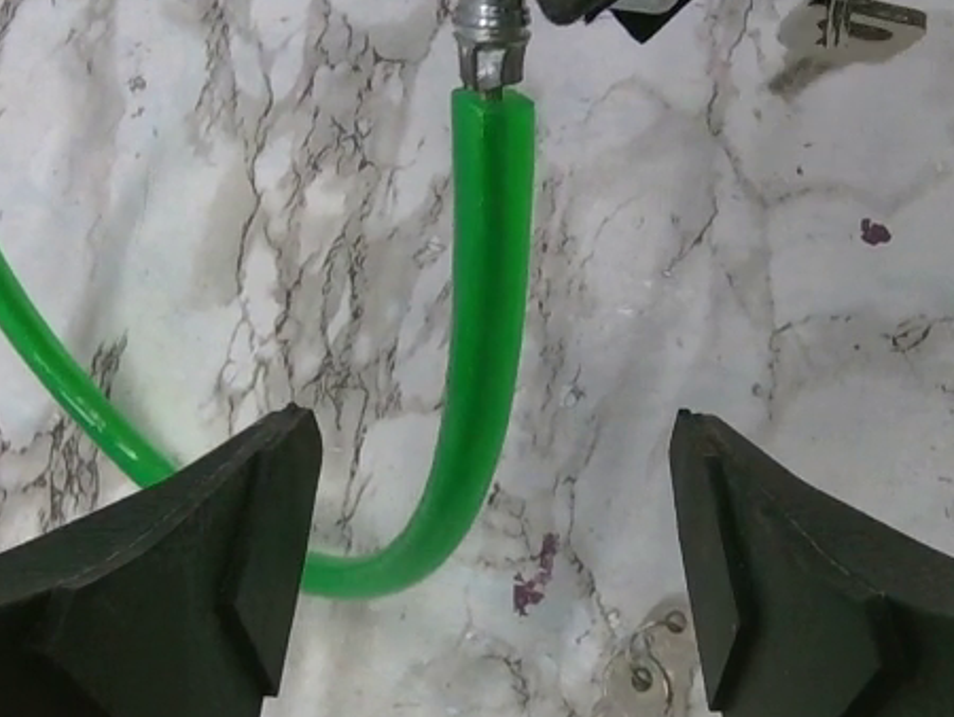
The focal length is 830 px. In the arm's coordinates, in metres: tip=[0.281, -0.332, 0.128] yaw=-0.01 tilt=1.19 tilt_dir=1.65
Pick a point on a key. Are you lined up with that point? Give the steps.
Key: pixel (637, 686)
Where the gripper would land if it went straight down: (495, 436)
Error right in the image ≈ 0.012 m
Error up in the image ≈ -0.053 m
Image right, in the arm's axes = (cos(yaw), sin(yaw)) = (cos(-0.01), sin(-0.01)) = (1.000, -0.010)
Image up, in the arm's axes = (-sin(yaw), cos(yaw)) = (0.010, 1.000)
Move = error right · image right + error up · image up = 0.012 · (1.000, -0.010) + (-0.053) · (0.010, 1.000) = (0.011, -0.053) m
Goal = tip + move = (0.281, -0.332) + (0.011, -0.053) = (0.292, -0.385) m
Distance to move = √(0.011² + (-0.053)²) = 0.054 m
Lined up (within 0.02 m)? 0.054 ≥ 0.02, so no
